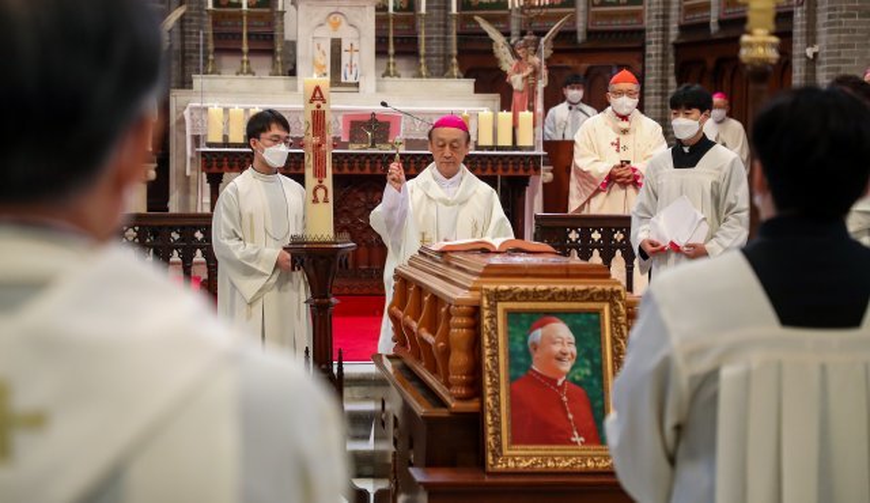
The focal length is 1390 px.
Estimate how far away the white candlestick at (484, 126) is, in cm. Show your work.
Edges: (485, 110), (485, 146)
Actual span: about 25.9 cm
Span in the image = 146 - 110 = 36 px
Distance = focal length * actual span / span in the image = 1390 * 25.9 / 36 = 1000.0 cm
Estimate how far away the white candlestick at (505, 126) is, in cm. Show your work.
Edges: (504, 111), (504, 146)
Actual span: about 25.5 cm
Span in the image = 146 - 111 = 35 px
Distance = focal length * actual span / span in the image = 1390 * 25.5 / 35 = 1012.7 cm
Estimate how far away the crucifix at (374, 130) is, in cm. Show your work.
Edges: (370, 113), (385, 142)
Actual span: about 24.6 cm
Span in the image = sqrt((385 - 370)^2 + (142 - 113)^2) = 33 px
Distance = focal length * actual span / span in the image = 1390 * 24.6 / 33 = 1036.2 cm
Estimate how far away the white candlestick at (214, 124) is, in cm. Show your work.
Edges: (215, 106), (214, 143)
Actual span: about 25.8 cm
Span in the image = sqrt((215 - 214)^2 + (143 - 106)^2) = 37 px
Distance = focal length * actual span / span in the image = 1390 * 25.8 / 37 = 969.2 cm
